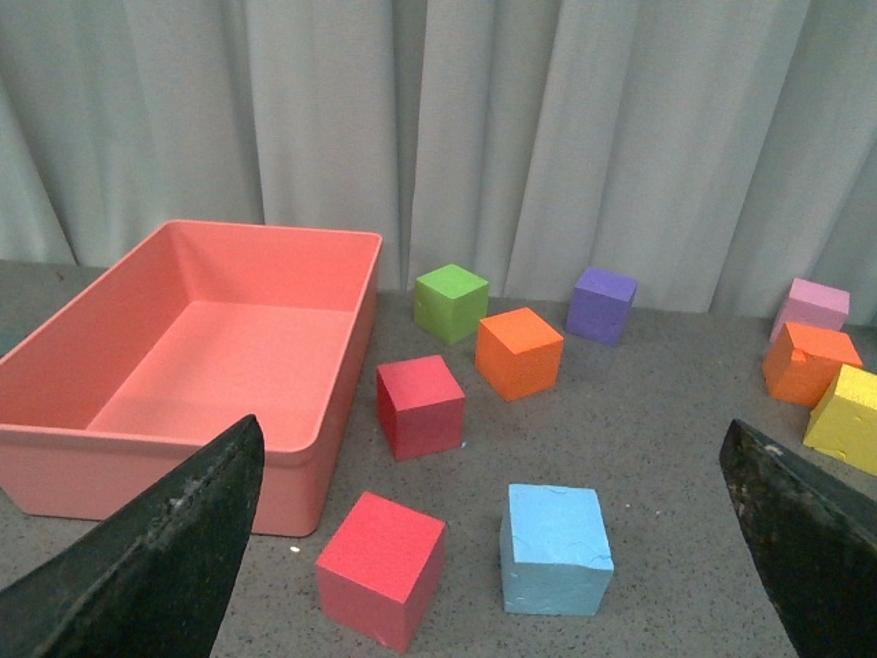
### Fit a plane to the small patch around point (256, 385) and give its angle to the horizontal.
1°

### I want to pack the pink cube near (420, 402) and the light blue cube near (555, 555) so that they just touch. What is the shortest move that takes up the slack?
9.5 cm

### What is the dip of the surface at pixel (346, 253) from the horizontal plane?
90°

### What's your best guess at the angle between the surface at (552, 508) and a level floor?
2°

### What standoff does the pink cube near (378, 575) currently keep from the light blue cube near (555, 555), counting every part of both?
3.9 cm

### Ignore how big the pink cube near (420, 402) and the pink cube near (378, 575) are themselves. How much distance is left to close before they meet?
8.6 cm

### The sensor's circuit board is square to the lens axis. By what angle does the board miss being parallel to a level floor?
57°

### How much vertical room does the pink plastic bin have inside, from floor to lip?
10.0 cm

